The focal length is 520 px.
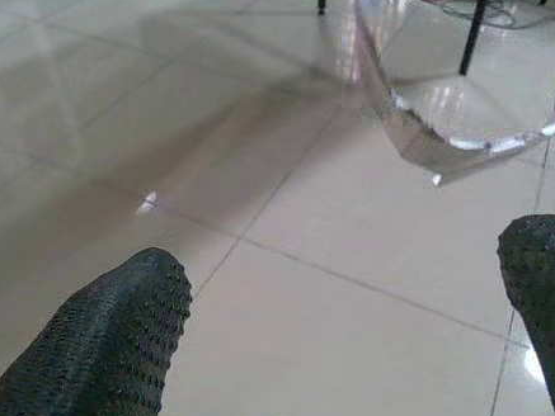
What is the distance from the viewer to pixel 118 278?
0.083 m

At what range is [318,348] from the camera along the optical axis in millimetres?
902

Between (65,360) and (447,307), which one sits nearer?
(65,360)

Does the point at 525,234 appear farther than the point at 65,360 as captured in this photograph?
Yes

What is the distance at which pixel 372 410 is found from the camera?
2.692 feet

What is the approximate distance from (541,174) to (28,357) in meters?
1.331

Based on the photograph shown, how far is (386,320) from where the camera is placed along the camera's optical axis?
940 mm

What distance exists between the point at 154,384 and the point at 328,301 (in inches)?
35.57

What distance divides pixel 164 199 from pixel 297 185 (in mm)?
297

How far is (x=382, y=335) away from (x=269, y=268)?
0.256 metres

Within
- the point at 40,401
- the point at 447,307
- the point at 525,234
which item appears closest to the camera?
the point at 40,401

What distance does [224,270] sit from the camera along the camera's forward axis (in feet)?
3.326

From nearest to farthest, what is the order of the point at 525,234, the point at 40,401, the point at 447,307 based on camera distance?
the point at 40,401, the point at 525,234, the point at 447,307

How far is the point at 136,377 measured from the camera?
7.5 cm

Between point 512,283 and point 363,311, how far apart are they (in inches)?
34.87

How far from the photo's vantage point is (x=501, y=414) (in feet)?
2.675

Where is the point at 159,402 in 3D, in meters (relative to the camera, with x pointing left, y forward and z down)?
(0.020, 0.086, 0.033)

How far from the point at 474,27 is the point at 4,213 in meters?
1.280

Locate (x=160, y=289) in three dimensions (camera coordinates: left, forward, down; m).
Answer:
(0.020, 0.088, 0.014)

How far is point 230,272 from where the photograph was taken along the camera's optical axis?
1.012 m

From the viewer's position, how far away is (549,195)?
116.0cm

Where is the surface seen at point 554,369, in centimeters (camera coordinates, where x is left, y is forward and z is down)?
(-4.4, 7.8, 2.6)
